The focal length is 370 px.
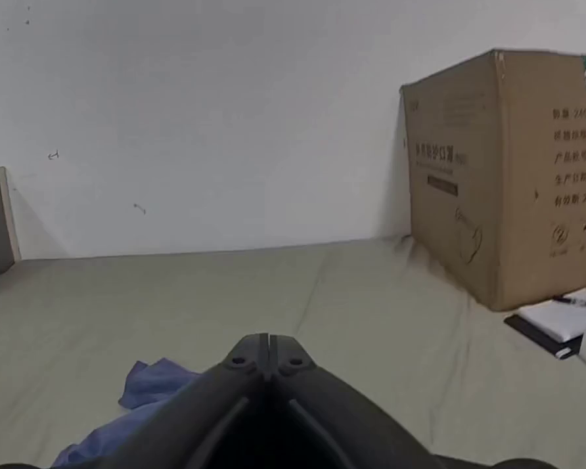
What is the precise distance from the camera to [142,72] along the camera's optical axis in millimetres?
1107

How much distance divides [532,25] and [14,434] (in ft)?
5.968

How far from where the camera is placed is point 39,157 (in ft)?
3.838

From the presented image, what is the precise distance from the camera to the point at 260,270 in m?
1.032

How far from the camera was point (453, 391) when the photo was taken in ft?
1.573

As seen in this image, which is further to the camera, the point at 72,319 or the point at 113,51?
the point at 113,51

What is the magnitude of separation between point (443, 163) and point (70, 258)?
1.317m

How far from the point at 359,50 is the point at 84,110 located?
98.2cm

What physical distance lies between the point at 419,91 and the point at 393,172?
0.306 metres

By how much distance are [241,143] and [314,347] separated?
30.13 inches

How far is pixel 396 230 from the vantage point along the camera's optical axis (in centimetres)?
127.0

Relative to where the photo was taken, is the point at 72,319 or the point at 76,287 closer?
the point at 72,319

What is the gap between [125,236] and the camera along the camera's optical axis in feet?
4.113

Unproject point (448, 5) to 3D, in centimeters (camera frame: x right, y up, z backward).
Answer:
(56.2, 77.3, -106.7)

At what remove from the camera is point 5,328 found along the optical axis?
685 mm

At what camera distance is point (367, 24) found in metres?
1.086

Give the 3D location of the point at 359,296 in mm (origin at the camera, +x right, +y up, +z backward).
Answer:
(147, -139, -822)

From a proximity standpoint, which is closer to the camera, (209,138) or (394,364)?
(394,364)

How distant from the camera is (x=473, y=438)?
387 mm

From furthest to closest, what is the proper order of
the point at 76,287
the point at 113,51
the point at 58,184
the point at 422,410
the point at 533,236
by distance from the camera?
the point at 58,184
the point at 113,51
the point at 76,287
the point at 533,236
the point at 422,410

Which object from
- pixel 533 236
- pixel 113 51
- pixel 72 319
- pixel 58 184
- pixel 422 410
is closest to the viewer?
pixel 422 410

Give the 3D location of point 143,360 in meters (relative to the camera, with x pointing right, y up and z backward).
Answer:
(-0.257, -0.229, -0.606)

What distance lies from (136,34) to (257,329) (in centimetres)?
103.9
